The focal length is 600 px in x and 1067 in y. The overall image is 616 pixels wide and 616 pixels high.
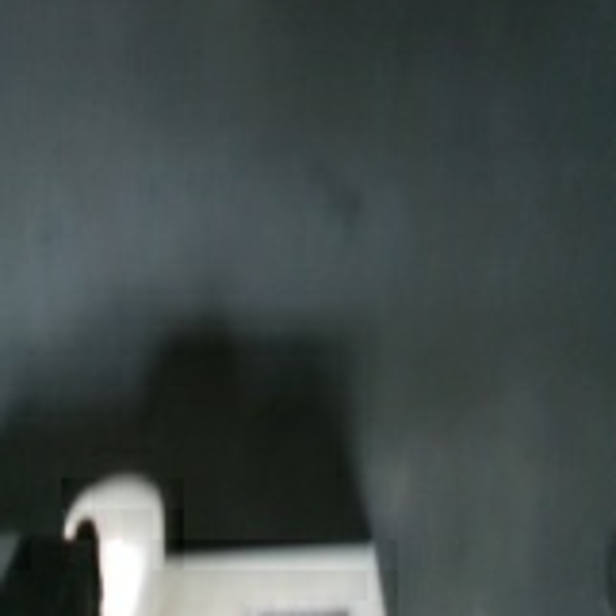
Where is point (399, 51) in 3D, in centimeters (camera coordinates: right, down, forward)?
(2.0, -3.2, 13.1)

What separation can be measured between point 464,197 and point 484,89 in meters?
0.01

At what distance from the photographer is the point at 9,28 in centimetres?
12.7

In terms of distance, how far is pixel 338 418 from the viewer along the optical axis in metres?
0.14

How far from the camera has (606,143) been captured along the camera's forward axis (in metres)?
0.14

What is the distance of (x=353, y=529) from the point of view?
0.15 meters

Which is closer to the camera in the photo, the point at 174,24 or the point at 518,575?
the point at 174,24

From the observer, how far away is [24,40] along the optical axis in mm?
128

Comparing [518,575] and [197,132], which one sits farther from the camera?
[518,575]

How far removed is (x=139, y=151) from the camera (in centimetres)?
13.3

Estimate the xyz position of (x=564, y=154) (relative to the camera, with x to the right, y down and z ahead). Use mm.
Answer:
(58, -20, 136)

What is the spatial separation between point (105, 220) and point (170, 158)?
17mm

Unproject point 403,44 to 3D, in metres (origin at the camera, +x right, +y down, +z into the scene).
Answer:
(0.021, -0.033, 0.131)

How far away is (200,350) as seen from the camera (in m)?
0.14

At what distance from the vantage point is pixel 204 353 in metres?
0.14

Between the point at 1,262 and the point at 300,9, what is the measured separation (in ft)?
0.24

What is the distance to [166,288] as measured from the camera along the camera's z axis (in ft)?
0.45

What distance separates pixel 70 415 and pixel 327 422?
2.35 inches

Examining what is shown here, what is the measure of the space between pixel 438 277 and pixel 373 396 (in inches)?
0.86
